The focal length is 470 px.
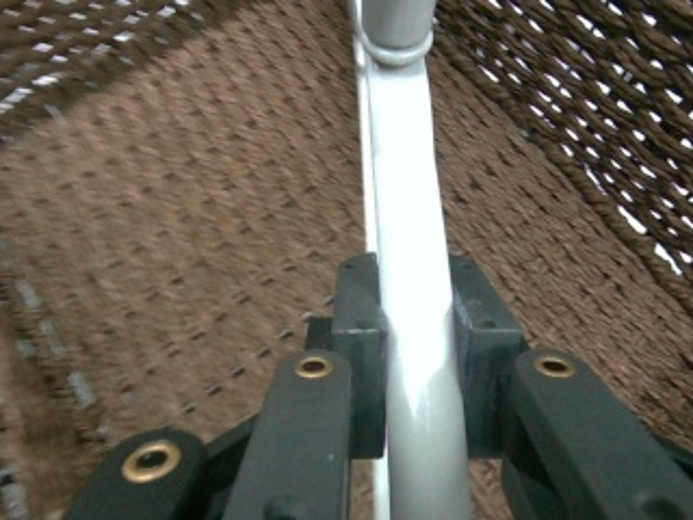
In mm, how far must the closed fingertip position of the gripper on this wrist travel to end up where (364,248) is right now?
108

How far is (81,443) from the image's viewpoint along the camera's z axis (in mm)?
187

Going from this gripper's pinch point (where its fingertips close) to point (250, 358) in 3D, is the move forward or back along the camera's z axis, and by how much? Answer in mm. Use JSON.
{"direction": "forward", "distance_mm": 91}

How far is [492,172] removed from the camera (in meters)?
0.235

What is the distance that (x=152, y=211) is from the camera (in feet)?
0.757

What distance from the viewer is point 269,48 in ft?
0.868

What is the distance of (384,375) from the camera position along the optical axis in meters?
0.082

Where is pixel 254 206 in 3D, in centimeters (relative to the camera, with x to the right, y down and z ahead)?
(-4.4, -2.6, 23.0)

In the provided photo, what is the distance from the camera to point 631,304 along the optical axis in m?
0.209

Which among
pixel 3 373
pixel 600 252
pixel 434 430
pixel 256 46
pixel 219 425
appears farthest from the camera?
pixel 256 46

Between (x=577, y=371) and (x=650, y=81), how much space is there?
15.1cm

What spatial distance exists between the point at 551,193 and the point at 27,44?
265 millimetres

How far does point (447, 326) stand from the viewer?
87mm

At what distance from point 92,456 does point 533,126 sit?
0.249 m

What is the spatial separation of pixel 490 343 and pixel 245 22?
0.257 metres

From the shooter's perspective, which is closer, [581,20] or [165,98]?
[581,20]

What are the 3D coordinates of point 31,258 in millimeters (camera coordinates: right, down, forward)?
(-146, -1, 223)

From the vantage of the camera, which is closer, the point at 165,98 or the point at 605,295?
the point at 605,295

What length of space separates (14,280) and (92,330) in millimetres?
46

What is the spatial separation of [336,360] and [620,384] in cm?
17.5

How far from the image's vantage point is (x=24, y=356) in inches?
7.40

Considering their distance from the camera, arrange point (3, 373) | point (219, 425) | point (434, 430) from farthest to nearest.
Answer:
point (219, 425) → point (3, 373) → point (434, 430)

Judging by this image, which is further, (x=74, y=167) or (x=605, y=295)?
(x=74, y=167)

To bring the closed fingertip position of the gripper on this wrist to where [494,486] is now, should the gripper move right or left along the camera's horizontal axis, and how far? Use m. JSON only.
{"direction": "right", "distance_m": 0.045}

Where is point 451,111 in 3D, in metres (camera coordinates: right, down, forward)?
(0.056, -0.079, 0.247)

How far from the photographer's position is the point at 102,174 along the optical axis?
0.238 metres

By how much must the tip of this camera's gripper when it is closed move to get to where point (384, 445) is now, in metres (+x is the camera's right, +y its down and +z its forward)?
(-0.008, 0.025, -0.032)
